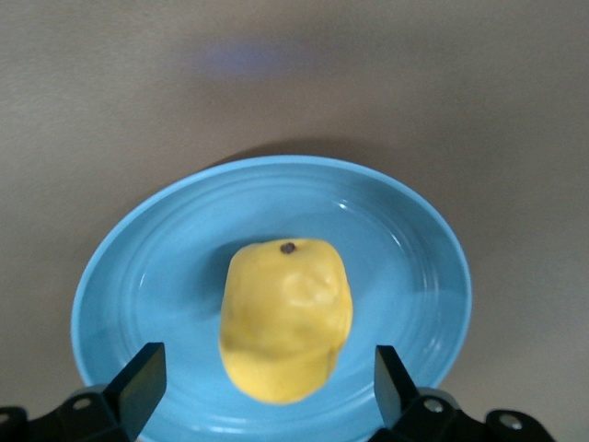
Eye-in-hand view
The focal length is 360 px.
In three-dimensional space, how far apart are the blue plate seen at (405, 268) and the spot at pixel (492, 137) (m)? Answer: about 0.080 m
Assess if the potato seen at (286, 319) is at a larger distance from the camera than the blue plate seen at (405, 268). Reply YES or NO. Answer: NO
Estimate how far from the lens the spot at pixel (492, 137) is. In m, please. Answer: about 0.180 m
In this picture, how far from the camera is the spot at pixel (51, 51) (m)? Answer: about 0.139 m
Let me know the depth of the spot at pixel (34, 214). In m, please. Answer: about 0.164 m
